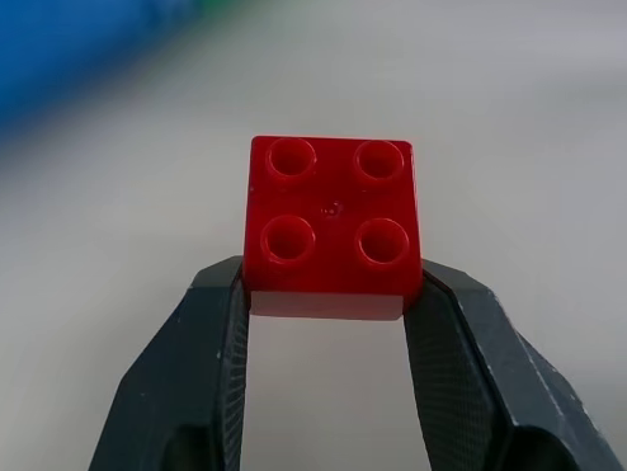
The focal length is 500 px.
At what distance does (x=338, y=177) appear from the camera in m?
0.09

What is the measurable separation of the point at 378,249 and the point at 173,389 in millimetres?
44

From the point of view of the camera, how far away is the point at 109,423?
0.06 m

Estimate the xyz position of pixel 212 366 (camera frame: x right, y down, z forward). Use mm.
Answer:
(-13, 17, 65)

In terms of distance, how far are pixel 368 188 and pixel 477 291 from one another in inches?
1.07

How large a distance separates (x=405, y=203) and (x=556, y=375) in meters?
0.04

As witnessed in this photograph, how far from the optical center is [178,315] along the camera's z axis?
0.239 feet

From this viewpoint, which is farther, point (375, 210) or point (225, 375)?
point (375, 210)

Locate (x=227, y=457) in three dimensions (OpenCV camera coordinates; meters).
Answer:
(-0.011, 0.029, 0.063)

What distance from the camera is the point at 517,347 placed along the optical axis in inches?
2.68

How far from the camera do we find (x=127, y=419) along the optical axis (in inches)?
2.34

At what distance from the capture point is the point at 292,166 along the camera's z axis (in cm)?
9.6

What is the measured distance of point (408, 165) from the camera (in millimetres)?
95

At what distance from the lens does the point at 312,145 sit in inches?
3.80

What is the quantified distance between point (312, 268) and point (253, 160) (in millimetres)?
24

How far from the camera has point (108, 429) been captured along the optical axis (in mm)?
59

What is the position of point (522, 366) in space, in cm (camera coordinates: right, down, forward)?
(2.7, 1.7, 6.5)

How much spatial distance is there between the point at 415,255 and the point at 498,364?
0.03 meters
